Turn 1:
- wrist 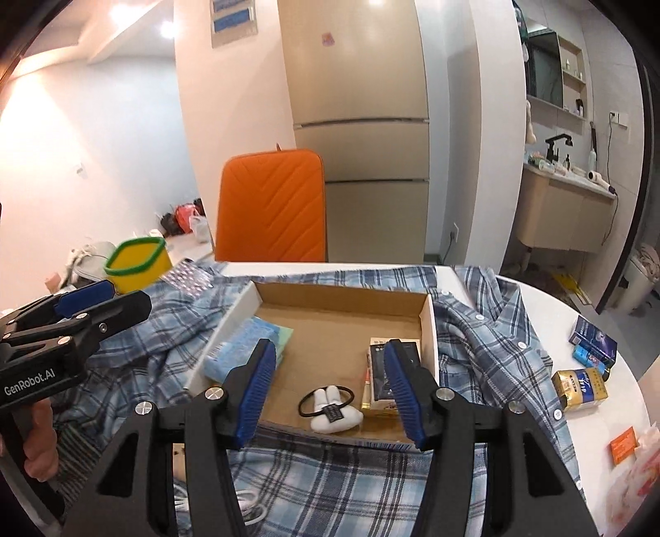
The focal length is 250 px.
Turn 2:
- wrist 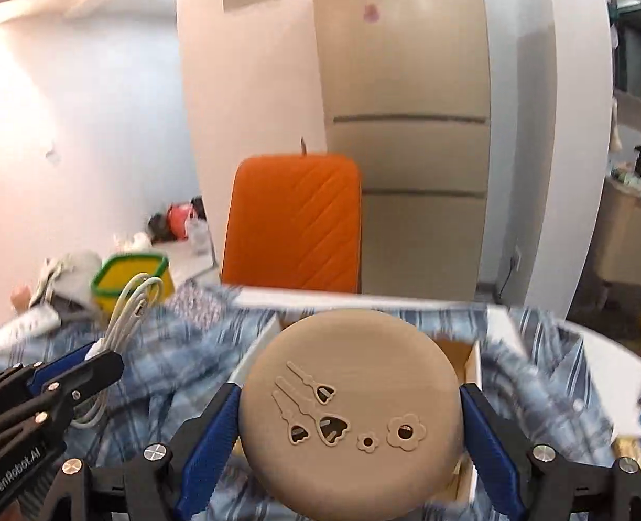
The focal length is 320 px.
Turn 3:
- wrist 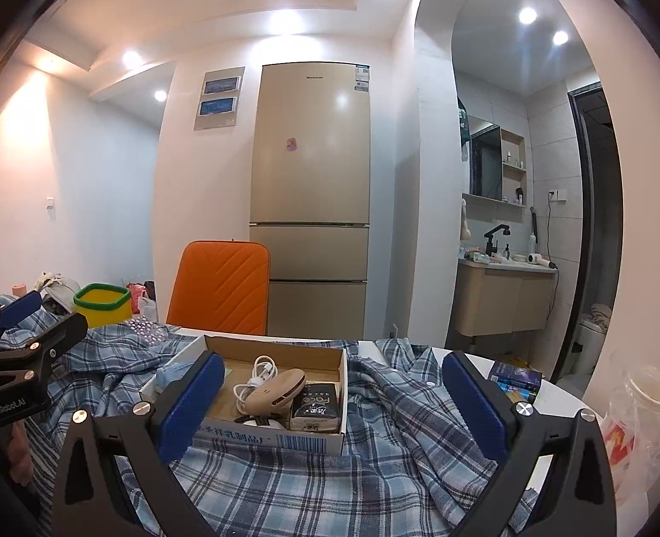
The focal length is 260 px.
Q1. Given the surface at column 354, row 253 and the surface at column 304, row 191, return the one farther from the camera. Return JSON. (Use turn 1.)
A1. {"result": "surface at column 354, row 253"}

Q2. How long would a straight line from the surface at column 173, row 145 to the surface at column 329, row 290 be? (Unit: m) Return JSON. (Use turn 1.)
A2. {"result_m": 3.321}

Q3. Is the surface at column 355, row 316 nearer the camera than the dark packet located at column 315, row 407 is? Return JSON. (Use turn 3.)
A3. {"result": false}

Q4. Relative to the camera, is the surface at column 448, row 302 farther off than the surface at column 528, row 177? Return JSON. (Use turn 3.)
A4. {"result": false}

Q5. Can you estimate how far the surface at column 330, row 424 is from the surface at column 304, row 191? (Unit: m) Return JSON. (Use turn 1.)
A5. {"result_m": 0.504}

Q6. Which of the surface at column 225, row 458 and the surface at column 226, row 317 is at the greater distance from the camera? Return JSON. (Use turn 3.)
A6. {"result": "surface at column 226, row 317"}

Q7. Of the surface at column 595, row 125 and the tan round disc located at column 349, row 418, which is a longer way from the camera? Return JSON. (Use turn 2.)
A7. {"result": "surface at column 595, row 125"}

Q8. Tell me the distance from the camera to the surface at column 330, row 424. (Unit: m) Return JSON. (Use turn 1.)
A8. {"result_m": 0.192}

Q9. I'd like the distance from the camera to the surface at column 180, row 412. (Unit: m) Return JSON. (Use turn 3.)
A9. {"result_m": 0.067}

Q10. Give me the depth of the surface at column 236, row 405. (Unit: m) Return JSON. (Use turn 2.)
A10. {"result_m": 0.100}

